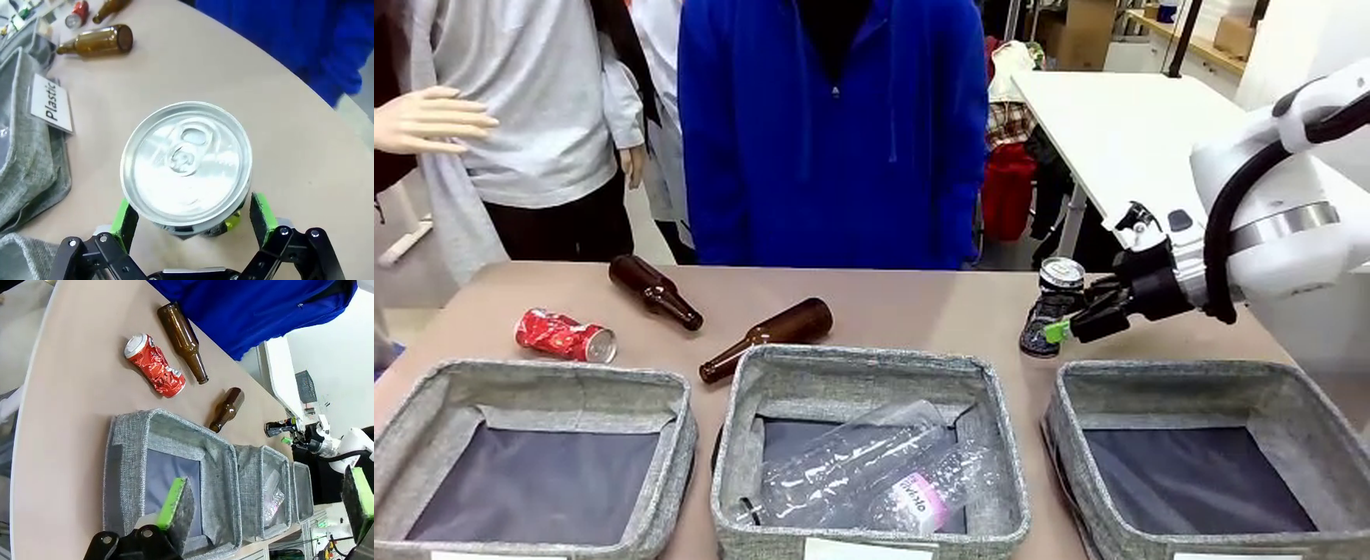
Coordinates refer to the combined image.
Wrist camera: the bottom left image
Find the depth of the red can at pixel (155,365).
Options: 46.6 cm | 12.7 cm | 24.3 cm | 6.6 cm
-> 46.6 cm
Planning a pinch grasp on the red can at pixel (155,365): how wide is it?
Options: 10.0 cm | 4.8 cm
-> 4.8 cm
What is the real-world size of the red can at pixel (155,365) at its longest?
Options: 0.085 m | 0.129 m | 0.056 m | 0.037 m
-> 0.129 m
